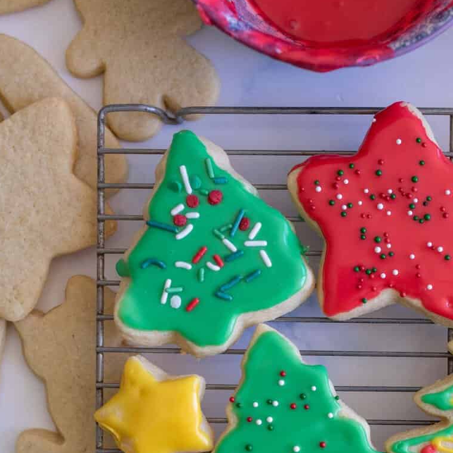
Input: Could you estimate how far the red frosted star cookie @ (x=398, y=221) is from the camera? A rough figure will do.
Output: Around 49cm
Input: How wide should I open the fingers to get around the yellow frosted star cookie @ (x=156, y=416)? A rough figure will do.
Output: Around 4cm
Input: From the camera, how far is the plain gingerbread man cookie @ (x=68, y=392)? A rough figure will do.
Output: Around 52cm
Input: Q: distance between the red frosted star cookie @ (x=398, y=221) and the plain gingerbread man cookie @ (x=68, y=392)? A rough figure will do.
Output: Around 15cm
